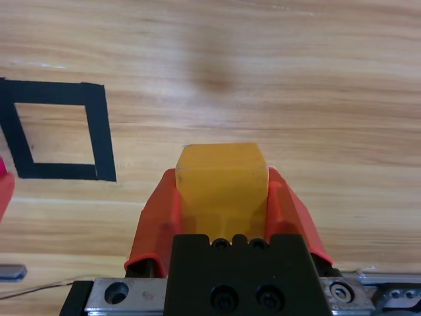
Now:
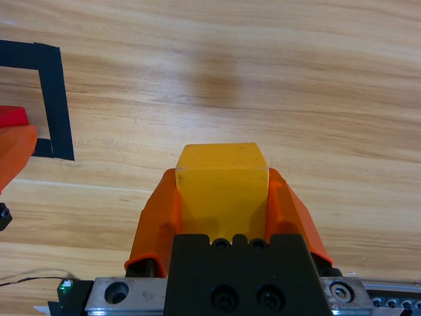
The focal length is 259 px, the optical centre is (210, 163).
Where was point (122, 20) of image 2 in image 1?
[161, 58]
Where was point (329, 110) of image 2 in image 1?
[352, 126]
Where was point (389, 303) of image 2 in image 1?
[408, 294]
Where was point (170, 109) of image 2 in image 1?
[205, 133]
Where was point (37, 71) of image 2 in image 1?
[83, 106]
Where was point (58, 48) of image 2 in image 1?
[102, 86]
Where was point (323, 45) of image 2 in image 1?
[346, 69]
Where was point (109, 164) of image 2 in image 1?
[148, 183]
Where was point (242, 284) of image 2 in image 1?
on the gripper
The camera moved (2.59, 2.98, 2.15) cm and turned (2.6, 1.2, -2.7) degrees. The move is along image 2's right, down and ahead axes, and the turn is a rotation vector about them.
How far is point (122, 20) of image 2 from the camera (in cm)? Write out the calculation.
Match in image 1: (161, 58)
Lens distortion: small
Corrected for the turn = (161, 58) rotated by (-2.6, -1.2, 2.7) degrees = (161, 69)
Shift in y = 69 - 20 = 49 px
Pixels from centre = 69 - 163 = -94 px
Depth = (focal length * move down - pixels from centre * move ahead) / shift = (259 * 2.98 - (-94) * 2.15) / 49 = (771.82 - (-202.1)) / 49 = 973.92 / 49 = 19.9 cm
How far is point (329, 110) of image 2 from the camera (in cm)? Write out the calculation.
Match in image 1: (352, 126)
Lens distortion: small
Corrected for the turn = (352, 126) rotated by (-2.6, -1.2, 2.7) degrees = (346, 145)
Shift in y = 145 - 110 = 35 px
Pixels from centre = 145 - 163 = -18 px
Depth = (focal length * move down - pixels from centre * move ahead) / shift = (259 * 2.98 - (-18) * 2.15) / 35 = (771.82 - (-38.7)) / 35 = 810.52 / 35 = 23.2 cm
